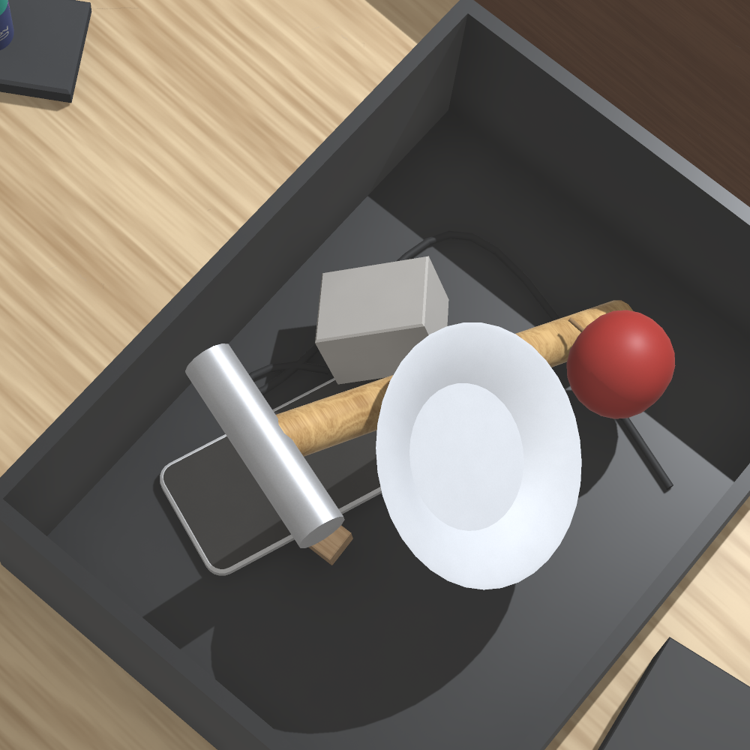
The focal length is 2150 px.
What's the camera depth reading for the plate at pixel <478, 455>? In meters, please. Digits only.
1.160
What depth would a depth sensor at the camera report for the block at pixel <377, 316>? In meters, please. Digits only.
1.205
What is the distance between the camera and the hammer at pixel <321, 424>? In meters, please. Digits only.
1.097
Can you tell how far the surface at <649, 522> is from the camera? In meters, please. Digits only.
1.242
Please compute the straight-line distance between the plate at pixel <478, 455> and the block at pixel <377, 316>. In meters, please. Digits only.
0.104
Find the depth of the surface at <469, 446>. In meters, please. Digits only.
1.157
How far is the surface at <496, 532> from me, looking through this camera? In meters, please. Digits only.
1.159
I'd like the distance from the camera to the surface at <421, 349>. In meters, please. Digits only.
1.127
